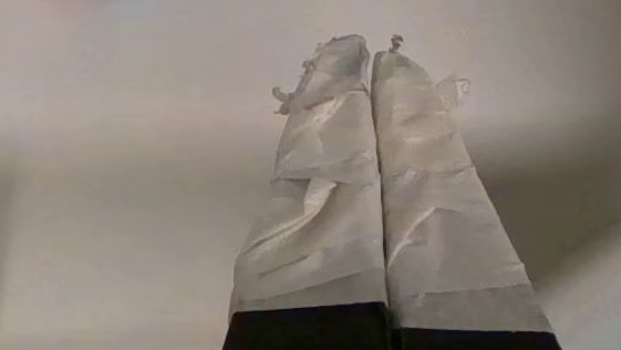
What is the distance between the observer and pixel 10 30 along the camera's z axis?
0.407 metres

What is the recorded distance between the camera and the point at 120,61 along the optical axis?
1.345ft

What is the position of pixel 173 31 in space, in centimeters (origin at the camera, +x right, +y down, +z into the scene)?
(-8.4, -8.7, 42.8)

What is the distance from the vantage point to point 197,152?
0.390m

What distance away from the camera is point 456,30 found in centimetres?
46.7

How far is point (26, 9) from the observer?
41.6cm

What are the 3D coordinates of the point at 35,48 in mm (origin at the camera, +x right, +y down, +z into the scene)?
(-158, -73, 404)

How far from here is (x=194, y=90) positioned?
41.0 cm

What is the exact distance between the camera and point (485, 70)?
454 millimetres

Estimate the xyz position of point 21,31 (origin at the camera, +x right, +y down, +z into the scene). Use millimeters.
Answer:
(-169, -84, 408)

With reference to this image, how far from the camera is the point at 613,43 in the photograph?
488 millimetres

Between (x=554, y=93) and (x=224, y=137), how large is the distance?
0.696 feet

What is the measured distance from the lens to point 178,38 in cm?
42.5

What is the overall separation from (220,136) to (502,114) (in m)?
0.172

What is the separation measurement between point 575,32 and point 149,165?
300 mm
